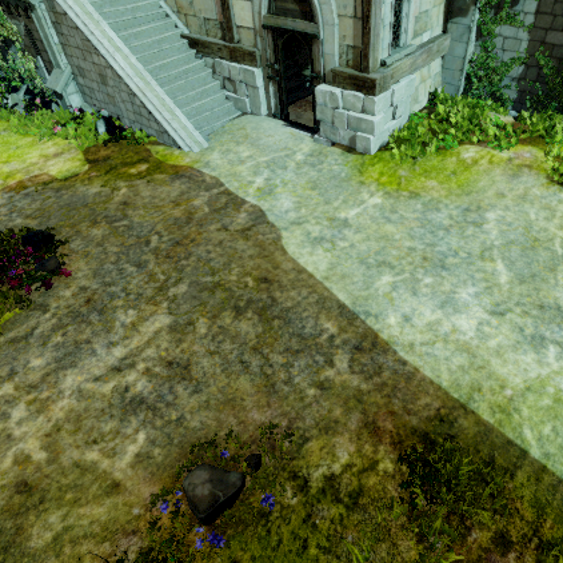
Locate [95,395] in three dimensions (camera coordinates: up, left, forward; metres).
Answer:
(-1.56, 2.53, 6.42)

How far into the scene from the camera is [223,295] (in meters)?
7.51

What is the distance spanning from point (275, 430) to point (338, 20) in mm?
8465

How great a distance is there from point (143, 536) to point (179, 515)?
1.30ft

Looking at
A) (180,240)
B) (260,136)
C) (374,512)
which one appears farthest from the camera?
(260,136)

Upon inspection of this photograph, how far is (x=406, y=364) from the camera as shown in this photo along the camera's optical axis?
246 inches

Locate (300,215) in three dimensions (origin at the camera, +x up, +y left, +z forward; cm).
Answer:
(141, -46, 893)

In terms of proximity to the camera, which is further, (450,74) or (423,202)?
(450,74)

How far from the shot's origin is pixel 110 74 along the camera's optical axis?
453 inches

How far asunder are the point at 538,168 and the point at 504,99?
3.71m

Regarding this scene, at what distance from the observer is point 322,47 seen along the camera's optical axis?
957 centimetres

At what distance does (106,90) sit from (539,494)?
520 inches

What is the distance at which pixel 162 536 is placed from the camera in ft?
16.3

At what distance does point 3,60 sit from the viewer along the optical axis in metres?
16.4

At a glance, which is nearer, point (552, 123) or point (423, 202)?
point (423, 202)

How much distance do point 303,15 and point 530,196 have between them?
6582mm

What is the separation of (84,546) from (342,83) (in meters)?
9.46

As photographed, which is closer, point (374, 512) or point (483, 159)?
point (374, 512)

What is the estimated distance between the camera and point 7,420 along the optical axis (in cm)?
630

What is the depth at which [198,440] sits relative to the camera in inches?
231

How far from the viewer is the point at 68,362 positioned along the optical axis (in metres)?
6.88

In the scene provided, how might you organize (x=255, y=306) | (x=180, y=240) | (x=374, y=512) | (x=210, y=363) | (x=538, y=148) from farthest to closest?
1. (x=538, y=148)
2. (x=180, y=240)
3. (x=255, y=306)
4. (x=210, y=363)
5. (x=374, y=512)

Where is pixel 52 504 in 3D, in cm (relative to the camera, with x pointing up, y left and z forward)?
(-254, 257, 544)
